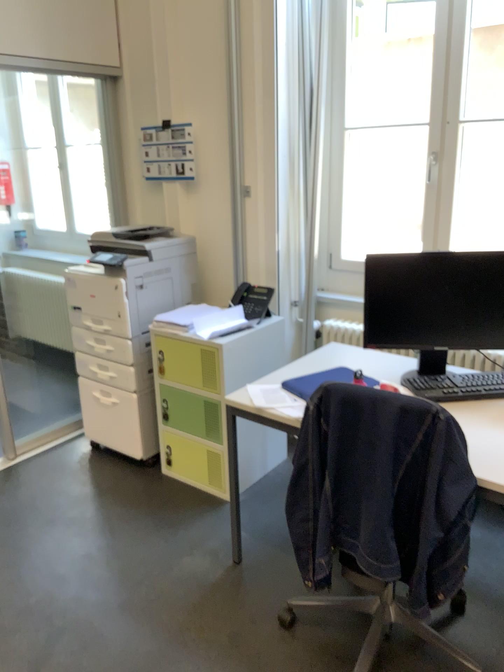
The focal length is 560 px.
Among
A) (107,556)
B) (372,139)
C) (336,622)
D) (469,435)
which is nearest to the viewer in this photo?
(469,435)

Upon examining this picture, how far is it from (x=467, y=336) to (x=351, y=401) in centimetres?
76

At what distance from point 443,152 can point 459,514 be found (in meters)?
1.87

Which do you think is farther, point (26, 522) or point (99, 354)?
point (99, 354)

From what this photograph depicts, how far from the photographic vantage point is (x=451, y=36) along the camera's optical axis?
264 cm

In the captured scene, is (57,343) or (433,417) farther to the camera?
(57,343)

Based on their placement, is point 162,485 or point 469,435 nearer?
point 469,435

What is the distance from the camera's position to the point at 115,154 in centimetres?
355

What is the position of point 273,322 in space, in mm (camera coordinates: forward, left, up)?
(2883, -113, 29)

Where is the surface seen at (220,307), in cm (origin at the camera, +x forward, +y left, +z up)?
(313, 17, 12)

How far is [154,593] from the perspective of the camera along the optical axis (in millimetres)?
2150

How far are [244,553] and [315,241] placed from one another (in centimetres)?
172

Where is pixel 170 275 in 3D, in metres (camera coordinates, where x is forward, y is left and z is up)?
(2.98, 0.42, 0.28)

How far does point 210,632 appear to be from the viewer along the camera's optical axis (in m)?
1.96

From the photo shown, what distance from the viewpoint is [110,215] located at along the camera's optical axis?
3.99 meters

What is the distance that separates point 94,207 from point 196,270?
1.83 meters

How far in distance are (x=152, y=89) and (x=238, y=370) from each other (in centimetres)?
174

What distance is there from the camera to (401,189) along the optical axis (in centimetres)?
296

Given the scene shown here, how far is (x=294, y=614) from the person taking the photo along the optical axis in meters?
2.01

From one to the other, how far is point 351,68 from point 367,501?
254 centimetres

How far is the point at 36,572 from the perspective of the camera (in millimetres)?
2281

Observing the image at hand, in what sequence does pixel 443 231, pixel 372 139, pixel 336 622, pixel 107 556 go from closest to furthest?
pixel 336 622 → pixel 107 556 → pixel 443 231 → pixel 372 139

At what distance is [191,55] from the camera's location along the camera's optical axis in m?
2.96
